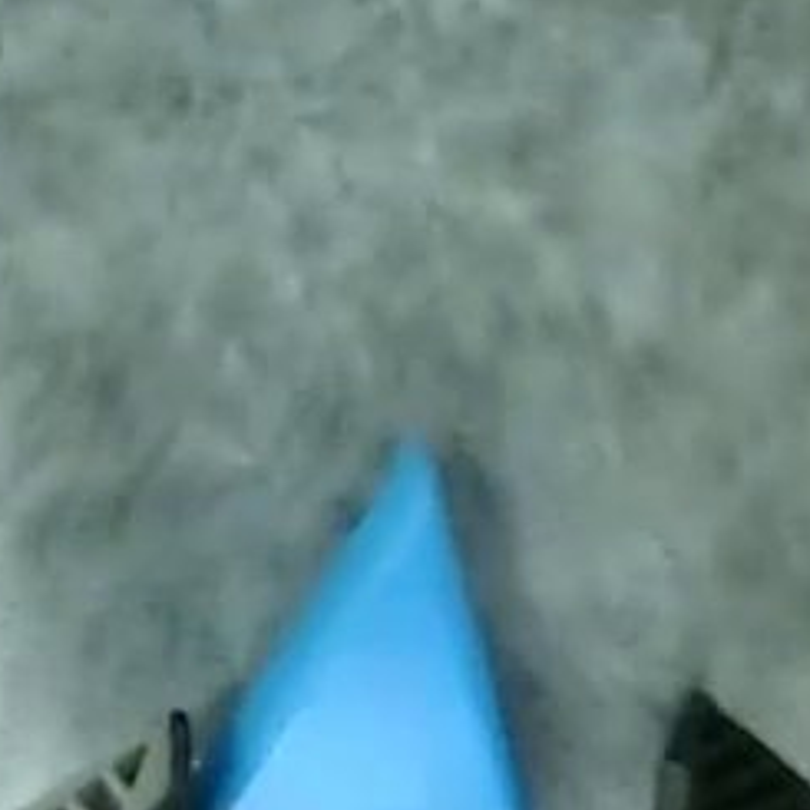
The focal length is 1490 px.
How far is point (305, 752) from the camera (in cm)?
11.1
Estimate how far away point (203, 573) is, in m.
0.11
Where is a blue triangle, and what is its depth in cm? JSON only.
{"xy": [362, 778], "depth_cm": 11.1}
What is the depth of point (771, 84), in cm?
9.7
